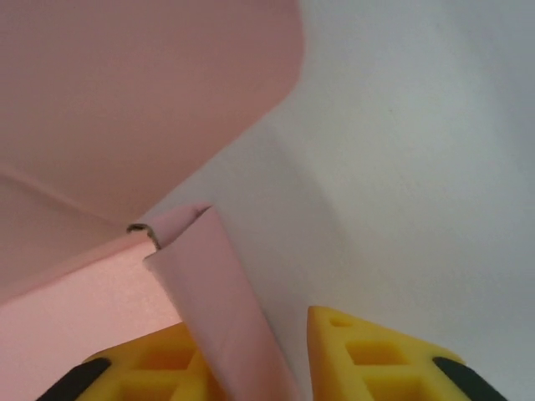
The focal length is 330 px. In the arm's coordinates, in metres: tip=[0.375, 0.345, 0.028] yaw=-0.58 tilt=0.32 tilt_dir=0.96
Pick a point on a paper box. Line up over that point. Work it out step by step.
Paper box: pixel (126, 109)
Going straight down, the gripper lands at: (272, 324)
Gap right in the picture ~ -0.039 m
Gap up in the picture ~ 0.061 m
Picture right, in the arm's axes = (cos(yaw), sin(yaw)) = (cos(-0.58), sin(-0.58)) = (0.836, -0.548)
Picture up, in the arm's axes = (-sin(yaw), cos(yaw)) = (0.548, 0.836)
Move = gap right * picture right + gap up * picture up = -0.039 * (0.836, -0.548) + 0.061 * (0.548, 0.836) = (0.001, 0.072) m
Goal = tip + move = (0.375, 0.345) + (0.001, 0.072) = (0.376, 0.417) m
Length of the move = sqrt(0.001**2 + 0.072**2) = 0.072 m
Lined up before the move (within 0.02 m)? 0.072 >= 0.02, so no
